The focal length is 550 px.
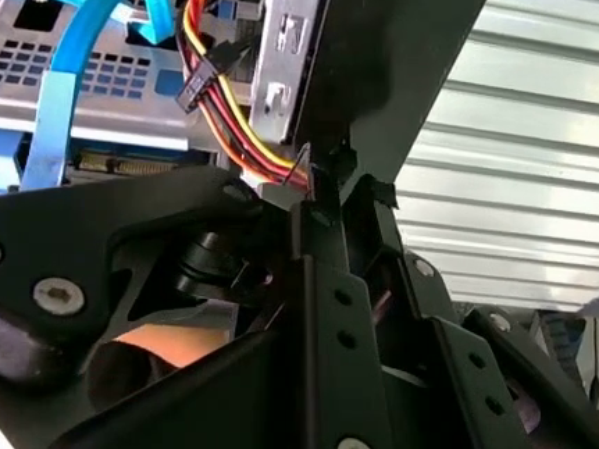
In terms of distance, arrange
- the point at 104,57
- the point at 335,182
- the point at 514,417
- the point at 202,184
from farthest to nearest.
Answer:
the point at 104,57, the point at 335,182, the point at 202,184, the point at 514,417

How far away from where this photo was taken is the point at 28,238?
7.7 centimetres

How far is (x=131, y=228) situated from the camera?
89mm

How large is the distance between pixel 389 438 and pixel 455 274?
53.9 centimetres

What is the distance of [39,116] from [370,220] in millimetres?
83

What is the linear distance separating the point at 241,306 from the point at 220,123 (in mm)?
60

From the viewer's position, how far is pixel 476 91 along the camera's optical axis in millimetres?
380

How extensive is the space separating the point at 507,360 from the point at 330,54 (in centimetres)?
8.3

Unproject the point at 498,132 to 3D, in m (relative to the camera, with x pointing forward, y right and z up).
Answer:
(0.413, 0.149, 0.069)

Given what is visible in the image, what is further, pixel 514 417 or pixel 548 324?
pixel 548 324

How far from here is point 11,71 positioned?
210 mm

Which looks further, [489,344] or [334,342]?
[489,344]

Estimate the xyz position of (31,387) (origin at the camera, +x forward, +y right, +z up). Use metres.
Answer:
(0.069, -0.034, -0.021)

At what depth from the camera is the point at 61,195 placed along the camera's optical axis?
87mm

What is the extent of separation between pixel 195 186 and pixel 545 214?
45.8cm

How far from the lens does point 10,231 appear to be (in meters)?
0.076

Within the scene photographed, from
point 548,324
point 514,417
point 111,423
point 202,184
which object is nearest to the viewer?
point 111,423

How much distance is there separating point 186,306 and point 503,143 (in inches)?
14.39

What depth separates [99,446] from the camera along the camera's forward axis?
0.196 feet

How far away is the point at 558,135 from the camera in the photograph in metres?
0.414

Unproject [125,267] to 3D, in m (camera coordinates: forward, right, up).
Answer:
(0.093, -0.030, -0.007)

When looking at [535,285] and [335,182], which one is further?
[535,285]

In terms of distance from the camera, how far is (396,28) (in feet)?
0.435
